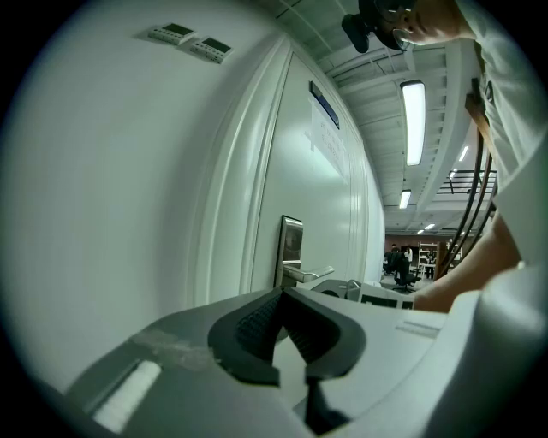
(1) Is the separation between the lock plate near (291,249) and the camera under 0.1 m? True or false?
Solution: False.
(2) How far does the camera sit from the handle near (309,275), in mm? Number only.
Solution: 262
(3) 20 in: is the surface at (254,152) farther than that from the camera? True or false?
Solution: False.
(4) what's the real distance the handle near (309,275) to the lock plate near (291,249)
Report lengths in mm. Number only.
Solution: 70
